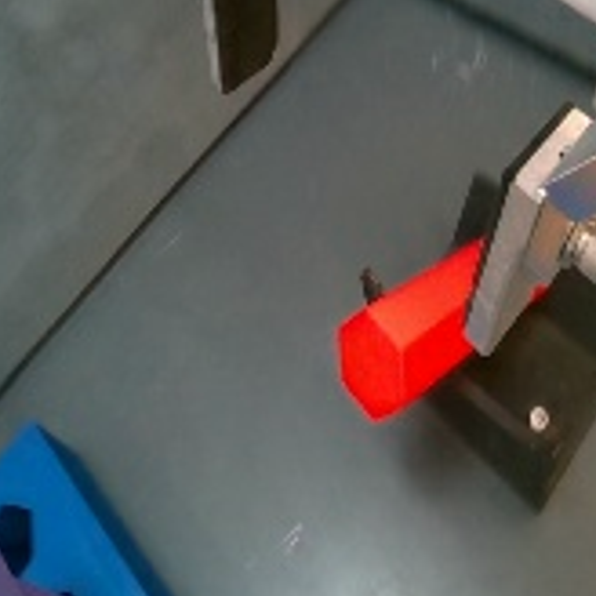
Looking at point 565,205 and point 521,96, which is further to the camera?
point 521,96

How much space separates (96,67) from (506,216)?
411mm

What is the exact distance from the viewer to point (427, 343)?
24.9 centimetres

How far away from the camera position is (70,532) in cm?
32.6

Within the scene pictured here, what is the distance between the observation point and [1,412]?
1.434 ft

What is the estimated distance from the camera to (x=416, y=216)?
0.407 m

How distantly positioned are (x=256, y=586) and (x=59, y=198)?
0.266 metres

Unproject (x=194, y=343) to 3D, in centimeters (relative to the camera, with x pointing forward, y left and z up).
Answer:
(41.5, 7.4, -2.4)

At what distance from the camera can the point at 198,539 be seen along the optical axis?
14.08 inches

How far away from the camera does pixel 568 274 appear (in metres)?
0.331

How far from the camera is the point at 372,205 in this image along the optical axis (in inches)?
16.55

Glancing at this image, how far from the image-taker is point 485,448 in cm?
31.7

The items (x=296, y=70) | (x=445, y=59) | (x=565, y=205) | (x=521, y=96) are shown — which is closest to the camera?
(x=565, y=205)

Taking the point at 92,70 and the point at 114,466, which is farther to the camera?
the point at 92,70

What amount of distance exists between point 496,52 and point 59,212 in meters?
0.356

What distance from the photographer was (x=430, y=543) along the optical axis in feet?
1.051

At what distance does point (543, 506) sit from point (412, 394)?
0.377 feet

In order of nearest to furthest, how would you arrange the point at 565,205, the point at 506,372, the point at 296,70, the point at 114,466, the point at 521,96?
the point at 565,205 → the point at 506,372 → the point at 114,466 → the point at 521,96 → the point at 296,70

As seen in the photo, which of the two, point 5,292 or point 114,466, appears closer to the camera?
point 114,466

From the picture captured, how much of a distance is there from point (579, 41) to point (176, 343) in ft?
1.110

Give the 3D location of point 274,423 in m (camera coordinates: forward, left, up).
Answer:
(0.374, 0.015, -0.061)

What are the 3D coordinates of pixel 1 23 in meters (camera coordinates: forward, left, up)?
(0.422, 0.218, 0.152)

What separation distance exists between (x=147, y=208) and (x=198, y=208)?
0.042m
